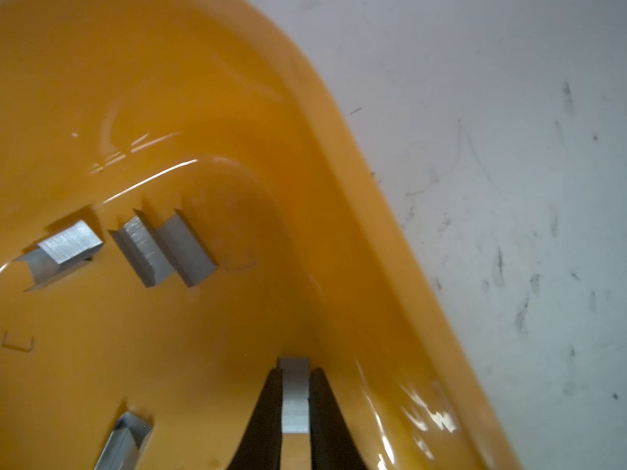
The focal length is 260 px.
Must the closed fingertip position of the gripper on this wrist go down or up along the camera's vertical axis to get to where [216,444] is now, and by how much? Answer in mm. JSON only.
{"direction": "down", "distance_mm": 27}

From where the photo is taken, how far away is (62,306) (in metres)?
0.10

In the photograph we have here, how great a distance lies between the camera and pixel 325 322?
10.4 cm

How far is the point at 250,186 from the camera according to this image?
0.10 metres

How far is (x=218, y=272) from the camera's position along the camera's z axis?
103 mm

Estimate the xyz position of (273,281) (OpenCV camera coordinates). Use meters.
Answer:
(-0.016, 0.017, 0.104)

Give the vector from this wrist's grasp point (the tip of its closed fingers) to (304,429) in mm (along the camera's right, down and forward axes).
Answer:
(4, 21, 7)

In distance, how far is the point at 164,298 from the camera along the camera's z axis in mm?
103

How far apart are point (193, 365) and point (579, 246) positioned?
0.16 m

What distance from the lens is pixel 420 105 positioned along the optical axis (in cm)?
11.4

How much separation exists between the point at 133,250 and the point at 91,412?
6.2 cm

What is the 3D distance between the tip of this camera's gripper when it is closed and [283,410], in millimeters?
15

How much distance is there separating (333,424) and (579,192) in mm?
130

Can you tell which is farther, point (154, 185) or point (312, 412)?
point (154, 185)

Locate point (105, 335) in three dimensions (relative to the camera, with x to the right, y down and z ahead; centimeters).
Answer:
(-8.4, 3.8, 10.1)

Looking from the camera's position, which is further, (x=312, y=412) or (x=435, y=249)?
(x=435, y=249)

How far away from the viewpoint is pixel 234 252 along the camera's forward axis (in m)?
0.10

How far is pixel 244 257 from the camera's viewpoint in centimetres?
10.4

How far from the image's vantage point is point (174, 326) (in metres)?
0.10

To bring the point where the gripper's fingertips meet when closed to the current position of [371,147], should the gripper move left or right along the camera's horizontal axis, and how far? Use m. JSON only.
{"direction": "right", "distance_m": 0.031}

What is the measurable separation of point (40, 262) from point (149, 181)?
0.05m

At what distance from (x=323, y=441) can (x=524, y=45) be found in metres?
0.16

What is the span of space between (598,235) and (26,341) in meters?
0.24

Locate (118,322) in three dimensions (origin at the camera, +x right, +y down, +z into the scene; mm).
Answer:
(-79, 33, 102)

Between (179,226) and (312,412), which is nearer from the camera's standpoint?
(312,412)
